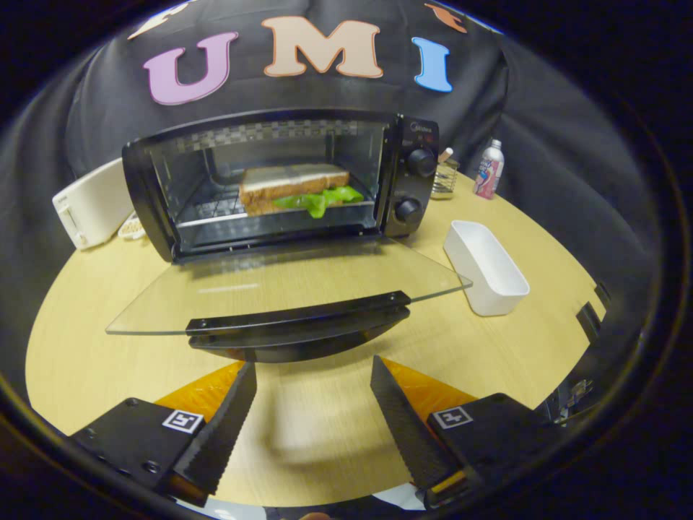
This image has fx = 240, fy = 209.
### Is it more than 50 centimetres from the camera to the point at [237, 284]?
No.

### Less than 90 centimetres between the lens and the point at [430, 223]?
Yes.

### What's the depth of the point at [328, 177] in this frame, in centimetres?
24.5 centimetres.

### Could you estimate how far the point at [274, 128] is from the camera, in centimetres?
18.7 centimetres.

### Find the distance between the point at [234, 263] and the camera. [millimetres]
292 millimetres.

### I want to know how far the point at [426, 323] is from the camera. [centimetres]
23.7 centimetres.

